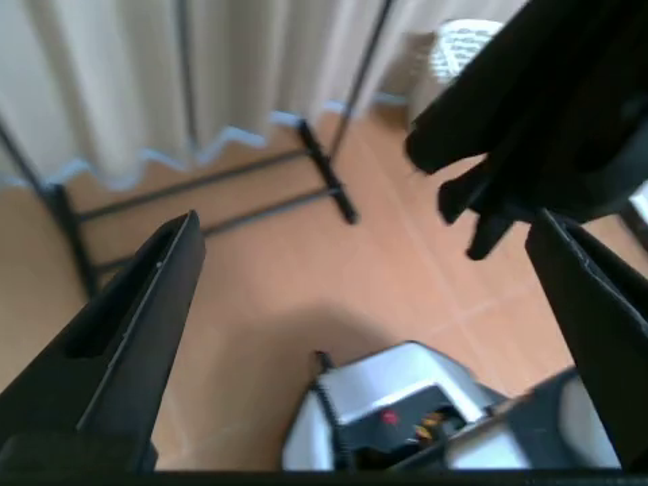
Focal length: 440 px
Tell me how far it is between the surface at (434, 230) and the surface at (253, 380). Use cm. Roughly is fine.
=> Estimated: 74 cm.
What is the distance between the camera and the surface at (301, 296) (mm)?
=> Roughly 1275 mm from the viewpoint.
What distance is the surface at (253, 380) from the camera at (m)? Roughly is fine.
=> It's about 1.16 m away.
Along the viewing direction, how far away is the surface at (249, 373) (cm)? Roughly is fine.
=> Depth: 116 cm.
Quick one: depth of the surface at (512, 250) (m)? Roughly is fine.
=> About 1.49 m.
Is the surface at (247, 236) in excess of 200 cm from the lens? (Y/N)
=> N
